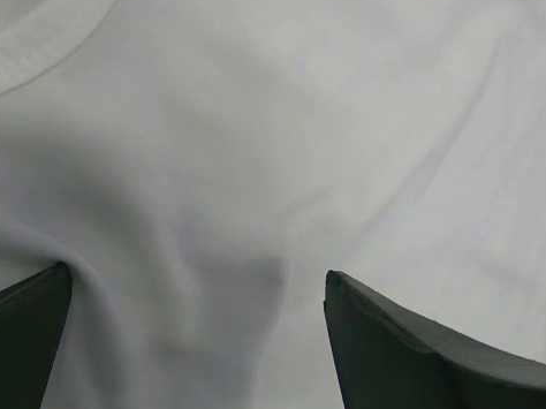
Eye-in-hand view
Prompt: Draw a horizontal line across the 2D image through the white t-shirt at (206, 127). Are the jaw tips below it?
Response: yes

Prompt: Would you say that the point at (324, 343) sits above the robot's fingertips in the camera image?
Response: no

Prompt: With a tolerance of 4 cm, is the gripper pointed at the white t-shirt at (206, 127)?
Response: yes

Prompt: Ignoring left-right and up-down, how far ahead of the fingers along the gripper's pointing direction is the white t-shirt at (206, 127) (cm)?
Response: roughly 5.4 cm

